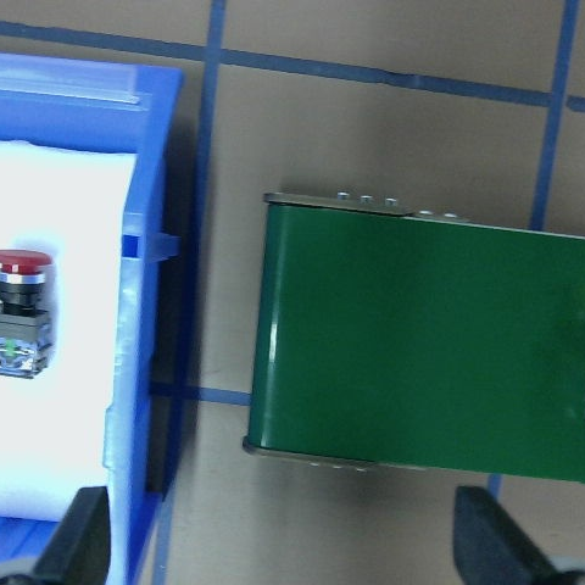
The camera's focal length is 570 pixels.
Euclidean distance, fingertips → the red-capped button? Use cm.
24.8 cm

